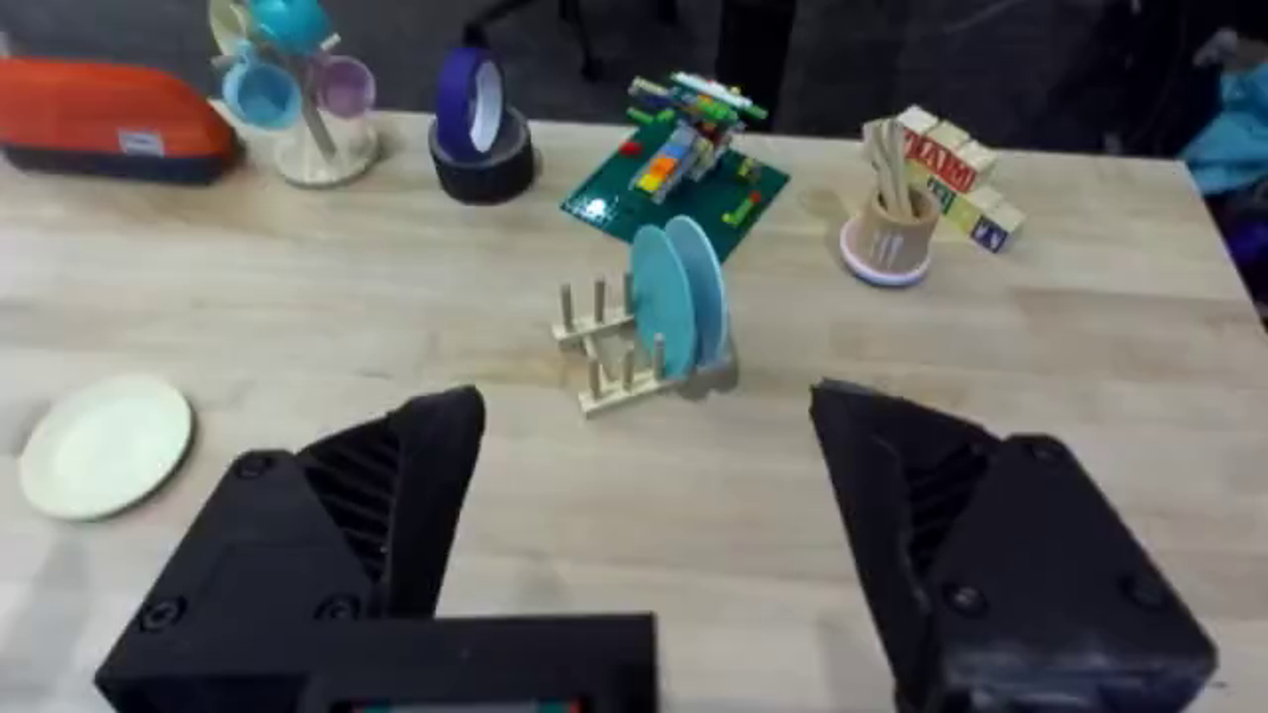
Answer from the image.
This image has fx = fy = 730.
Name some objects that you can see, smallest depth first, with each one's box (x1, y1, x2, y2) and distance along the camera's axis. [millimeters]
blue plate: [666, 216, 729, 366], 519 mm
blue plate: [630, 226, 697, 378], 526 mm
white round coaster: [20, 374, 192, 521], 534 mm
purple tape roll: [436, 48, 503, 160], 597 mm
toy cup: [840, 186, 941, 287], 601 mm
toy cup: [222, 53, 301, 129], 610 mm
colorful toy brick model: [561, 71, 789, 261], 616 mm
white round coaster: [840, 216, 931, 287], 620 mm
wooden letter block: [971, 202, 1024, 252], 635 mm
orange case: [0, 57, 238, 160], 639 mm
wooden letter block: [955, 141, 997, 188], 640 mm
colorful toy brick model: [896, 105, 1024, 252], 651 mm
wooden letter block: [925, 121, 971, 151], 655 mm
black tape roll: [428, 107, 535, 204], 656 mm
wooden letter block: [896, 105, 939, 135], 665 mm
toy cup: [311, 55, 376, 119], 674 mm

